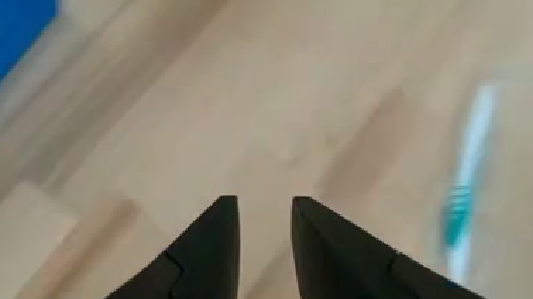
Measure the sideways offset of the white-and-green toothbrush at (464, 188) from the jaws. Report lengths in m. 0.112 m right
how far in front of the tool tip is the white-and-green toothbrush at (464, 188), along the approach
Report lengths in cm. ~11.5 cm
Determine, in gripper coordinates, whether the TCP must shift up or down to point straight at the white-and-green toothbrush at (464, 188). down
